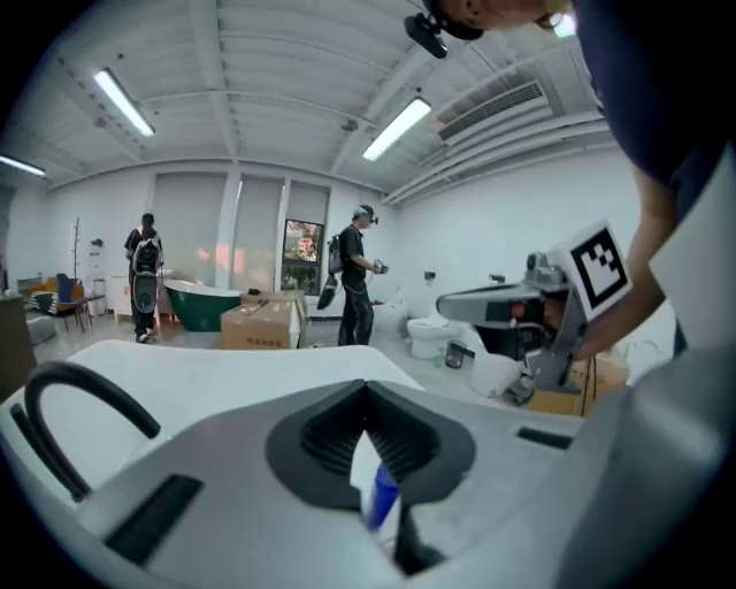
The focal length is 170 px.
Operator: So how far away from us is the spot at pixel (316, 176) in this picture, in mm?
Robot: I'd say 2767 millimetres.
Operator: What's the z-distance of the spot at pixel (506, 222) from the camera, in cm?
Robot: Its depth is about 164.5 centimetres.
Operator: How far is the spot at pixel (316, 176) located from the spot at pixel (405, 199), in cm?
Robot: approx 179.2 centimetres
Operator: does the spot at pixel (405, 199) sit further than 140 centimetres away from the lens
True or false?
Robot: true
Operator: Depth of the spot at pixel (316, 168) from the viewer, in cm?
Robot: 252.8 centimetres or so.
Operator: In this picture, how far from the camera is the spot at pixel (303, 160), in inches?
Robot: Depth: 94.3 inches.
